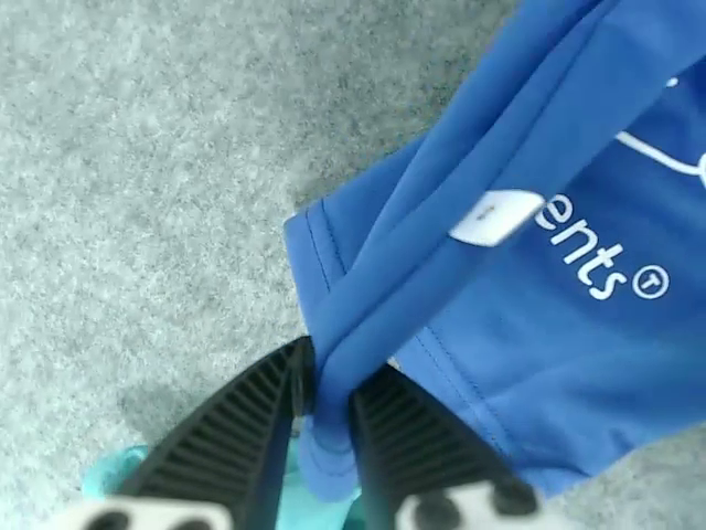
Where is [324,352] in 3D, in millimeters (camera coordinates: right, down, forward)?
(-7, 21, 119)

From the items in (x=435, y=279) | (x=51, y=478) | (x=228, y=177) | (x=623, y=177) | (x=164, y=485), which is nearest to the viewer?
(x=164, y=485)

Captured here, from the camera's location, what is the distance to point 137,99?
0.211m

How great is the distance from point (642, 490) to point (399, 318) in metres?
0.165

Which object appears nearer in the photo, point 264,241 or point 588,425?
point 588,425

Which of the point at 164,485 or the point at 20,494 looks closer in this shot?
the point at 164,485

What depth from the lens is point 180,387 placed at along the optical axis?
0.237 meters

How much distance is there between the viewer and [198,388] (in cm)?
23.5

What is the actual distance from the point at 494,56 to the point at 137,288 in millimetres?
181

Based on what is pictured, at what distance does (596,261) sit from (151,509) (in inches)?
6.21

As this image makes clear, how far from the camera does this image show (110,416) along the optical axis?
0.817 ft

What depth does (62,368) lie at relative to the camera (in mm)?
248

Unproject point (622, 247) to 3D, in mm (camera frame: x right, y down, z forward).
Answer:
(93, -6, 172)

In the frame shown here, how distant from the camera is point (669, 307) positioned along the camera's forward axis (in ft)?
0.566

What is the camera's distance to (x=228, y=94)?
203mm

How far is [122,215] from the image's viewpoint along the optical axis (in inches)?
8.77

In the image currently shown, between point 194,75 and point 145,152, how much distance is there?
4.0 centimetres

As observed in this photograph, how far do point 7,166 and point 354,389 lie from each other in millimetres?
209

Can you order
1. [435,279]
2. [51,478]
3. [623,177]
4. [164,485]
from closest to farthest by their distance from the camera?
[164,485] < [435,279] < [623,177] < [51,478]

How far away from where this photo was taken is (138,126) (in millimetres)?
213

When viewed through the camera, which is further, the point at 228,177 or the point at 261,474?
the point at 228,177

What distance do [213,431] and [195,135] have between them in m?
0.149

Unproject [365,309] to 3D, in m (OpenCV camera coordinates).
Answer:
(0.003, 0.010, 0.117)
